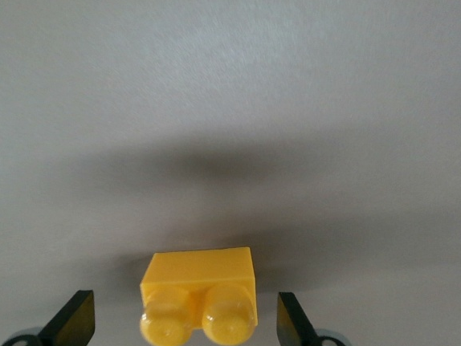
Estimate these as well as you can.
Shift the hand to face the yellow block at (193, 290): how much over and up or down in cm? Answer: 0.4 to the right; 0.3 up
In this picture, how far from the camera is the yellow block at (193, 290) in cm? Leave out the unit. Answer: 16.8
